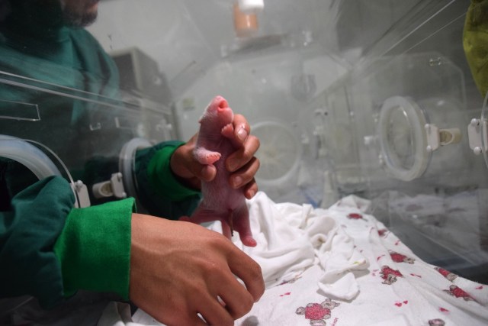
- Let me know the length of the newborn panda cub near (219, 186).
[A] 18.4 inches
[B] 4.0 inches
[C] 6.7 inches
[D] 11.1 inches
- [C] 6.7 inches
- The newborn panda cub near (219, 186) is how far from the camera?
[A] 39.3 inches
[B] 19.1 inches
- [B] 19.1 inches
